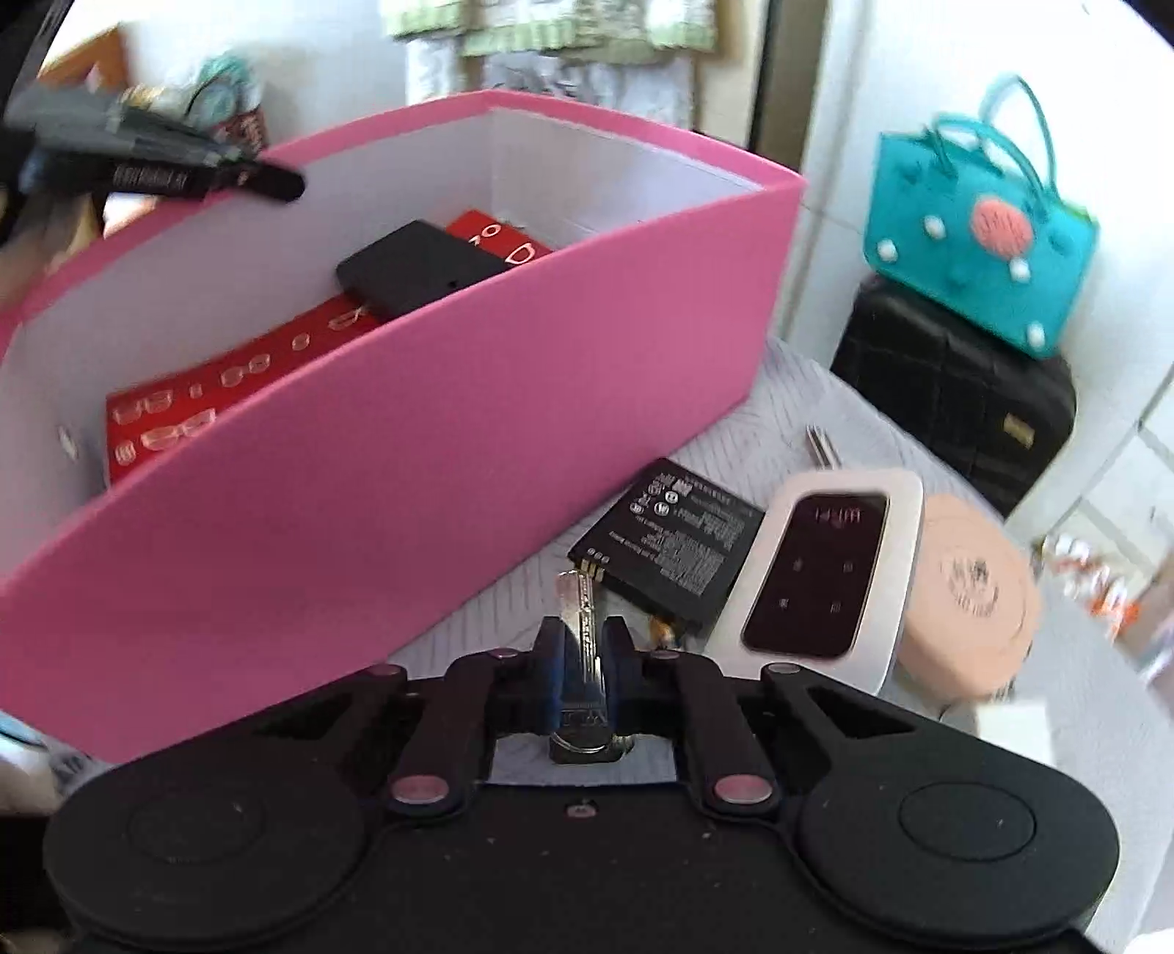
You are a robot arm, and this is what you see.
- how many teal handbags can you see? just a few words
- one teal handbag
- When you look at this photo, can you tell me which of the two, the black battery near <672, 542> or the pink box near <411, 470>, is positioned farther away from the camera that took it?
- the black battery
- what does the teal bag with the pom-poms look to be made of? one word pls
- Felt
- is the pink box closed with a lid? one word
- No
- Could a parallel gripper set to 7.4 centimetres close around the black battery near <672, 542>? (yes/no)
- yes
